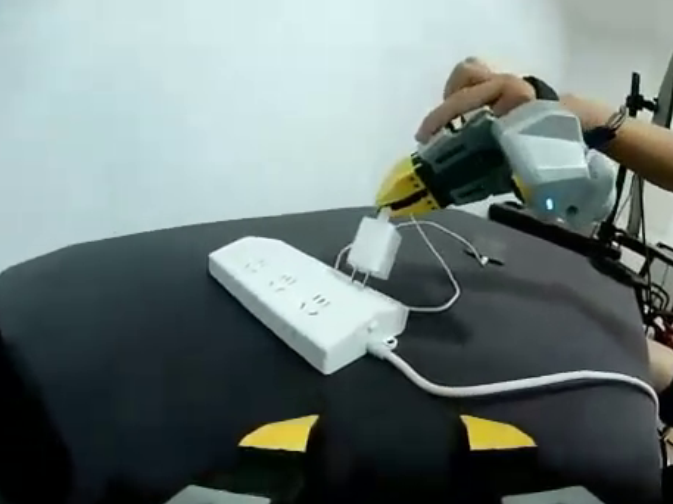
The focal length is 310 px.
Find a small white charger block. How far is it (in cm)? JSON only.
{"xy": [377, 242], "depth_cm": 27.6}
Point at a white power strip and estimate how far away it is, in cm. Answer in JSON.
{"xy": [327, 317], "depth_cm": 23.4}
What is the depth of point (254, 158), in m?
0.522
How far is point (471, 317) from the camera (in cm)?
33.9
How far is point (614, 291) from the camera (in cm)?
53.8
